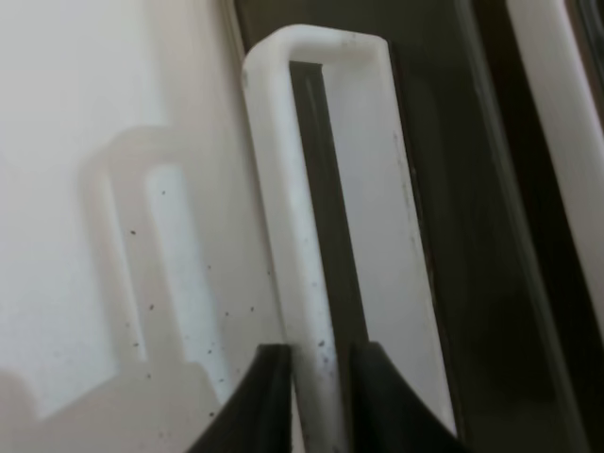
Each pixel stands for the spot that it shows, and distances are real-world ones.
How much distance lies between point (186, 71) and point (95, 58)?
2.6 cm

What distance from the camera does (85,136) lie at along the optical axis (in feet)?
0.477

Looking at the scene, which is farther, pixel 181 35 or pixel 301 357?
pixel 181 35

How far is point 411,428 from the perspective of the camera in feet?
0.273

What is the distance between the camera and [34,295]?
0.432 feet

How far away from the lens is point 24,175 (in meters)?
0.135

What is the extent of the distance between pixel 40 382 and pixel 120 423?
2.1cm

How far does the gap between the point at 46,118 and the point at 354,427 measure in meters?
0.102

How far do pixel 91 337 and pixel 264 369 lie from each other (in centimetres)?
5.6

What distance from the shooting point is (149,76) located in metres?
0.159

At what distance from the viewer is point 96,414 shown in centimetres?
13.5

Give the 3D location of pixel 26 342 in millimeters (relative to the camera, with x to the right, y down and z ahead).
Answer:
(-61, 25, 129)

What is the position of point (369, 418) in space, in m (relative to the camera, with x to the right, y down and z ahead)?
(0.011, 0.030, 0.092)

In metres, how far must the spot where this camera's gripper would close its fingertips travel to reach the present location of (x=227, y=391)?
0.046

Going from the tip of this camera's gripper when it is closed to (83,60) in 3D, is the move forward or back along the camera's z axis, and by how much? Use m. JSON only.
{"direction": "forward", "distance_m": 0.029}

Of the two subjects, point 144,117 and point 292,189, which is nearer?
point 292,189

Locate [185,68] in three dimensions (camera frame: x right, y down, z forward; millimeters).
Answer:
(-33, -47, 167)

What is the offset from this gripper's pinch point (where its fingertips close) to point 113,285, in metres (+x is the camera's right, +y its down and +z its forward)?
(-0.051, -0.017, 0.023)

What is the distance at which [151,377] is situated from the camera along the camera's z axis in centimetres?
14.4

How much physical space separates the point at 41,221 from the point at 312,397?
7.6cm

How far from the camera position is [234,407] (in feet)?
0.297

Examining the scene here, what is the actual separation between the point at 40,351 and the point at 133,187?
0.046 m

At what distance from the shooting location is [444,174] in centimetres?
13.5

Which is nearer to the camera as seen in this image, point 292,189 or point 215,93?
point 292,189
